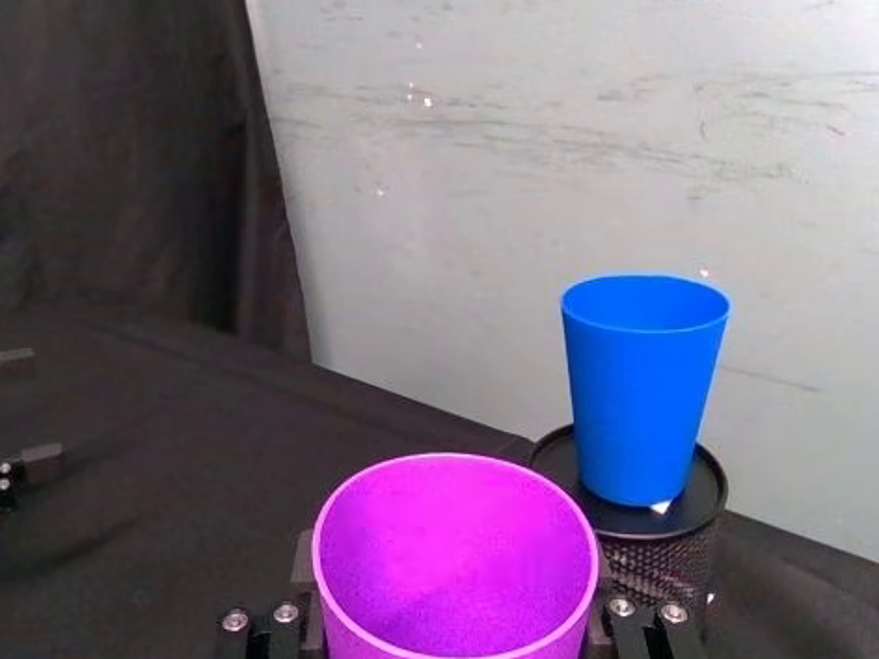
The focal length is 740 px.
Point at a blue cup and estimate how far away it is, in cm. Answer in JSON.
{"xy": [624, 449], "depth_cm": 28.6}
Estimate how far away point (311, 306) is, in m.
1.09
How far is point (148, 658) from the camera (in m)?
0.36
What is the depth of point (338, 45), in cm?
87.6
